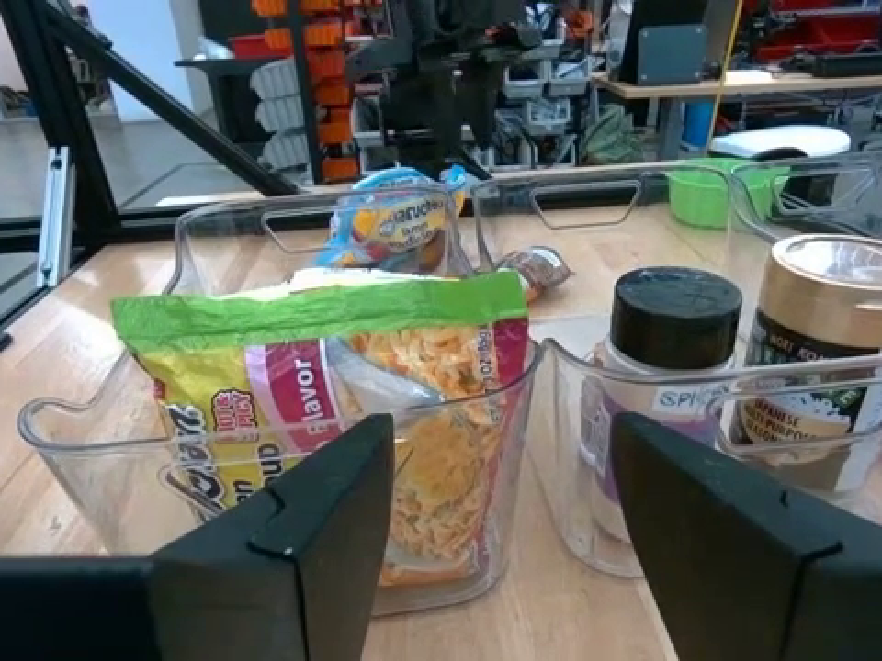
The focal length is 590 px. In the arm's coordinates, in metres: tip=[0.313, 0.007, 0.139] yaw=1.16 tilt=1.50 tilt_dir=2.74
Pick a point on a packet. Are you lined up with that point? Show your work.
Packet: pixel (271, 369)
Where the gripper would land, going straight down: below the image
Gap right in the image ≈ -0.059 m
Gap up in the image ≈ 0.051 m
Image right, in the arm's axes = (cos(yaw), sin(yaw)) = (cos(1.16), sin(1.16)) = (0.399, 0.917)
Image up, in the arm's axes = (-sin(yaw), cos(yaw)) = (-0.917, 0.399)
Move = gap right × image right + gap up × image up = -0.059 × (0.399, 0.917) + 0.051 × (-0.917, 0.399) = (-0.070, -0.034) m
Target = tip + move = (0.313, 0.007) + (-0.070, -0.034) = (0.243, -0.027) m
Distance to move = √((-0.070)² + (-0.034)²) = 0.078 m
Lined up (within 0.02 m)? 0.078 ≥ 0.02, so no
